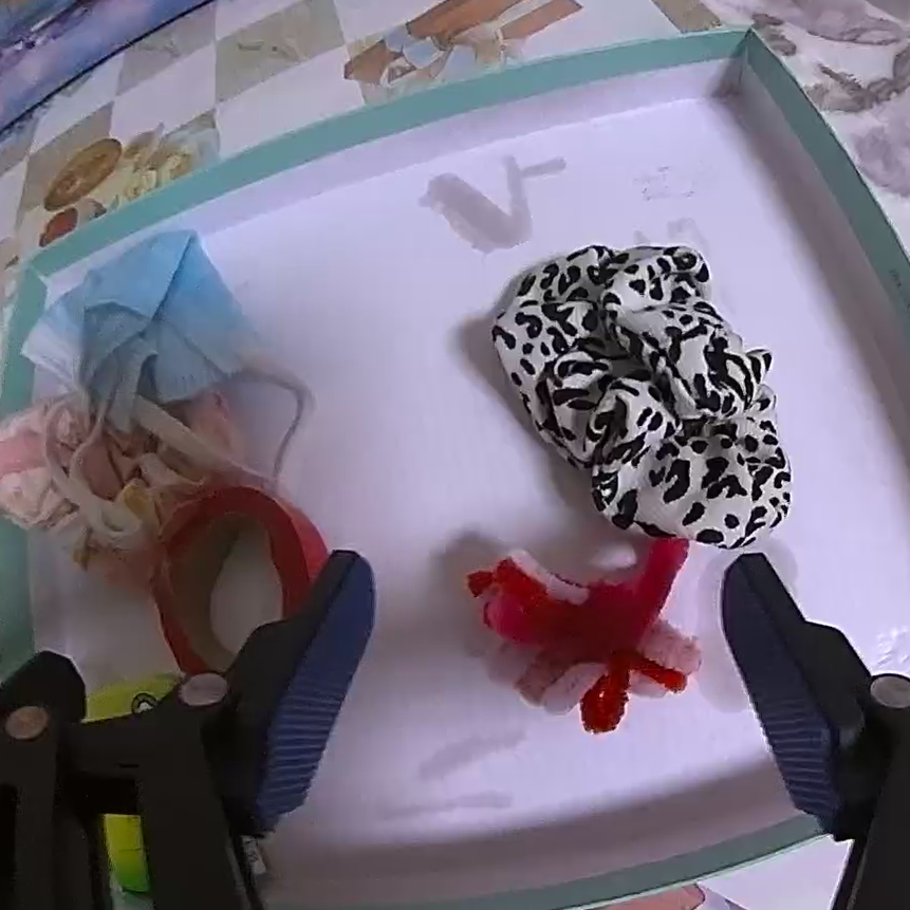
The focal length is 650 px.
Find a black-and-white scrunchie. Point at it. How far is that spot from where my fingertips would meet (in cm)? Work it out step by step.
Where the fingertips would meet: at (546, 567), depth ≈ 12.9 cm
Black-and-white scrunchie: at (632, 376), depth ≈ 14.7 cm
Ahead = object depth − fingertip depth = 14.7 − 12.9 = 1.8 cm
Right of the fingertips ≈ 2.0 cm
Down from the fingertips ≈ -3.9 cm
Straight-line distance = √(ahead² + right² + down²) = √(1.8² + 2.0² + (-3.9)²) = 4.7 cm
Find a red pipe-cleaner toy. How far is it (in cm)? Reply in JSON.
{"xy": [602, 639], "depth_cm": 13.6}
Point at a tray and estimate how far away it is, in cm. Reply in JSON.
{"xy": [456, 801], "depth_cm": 14.5}
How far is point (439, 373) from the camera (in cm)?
19.0
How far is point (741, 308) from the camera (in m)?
0.188
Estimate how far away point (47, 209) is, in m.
0.249
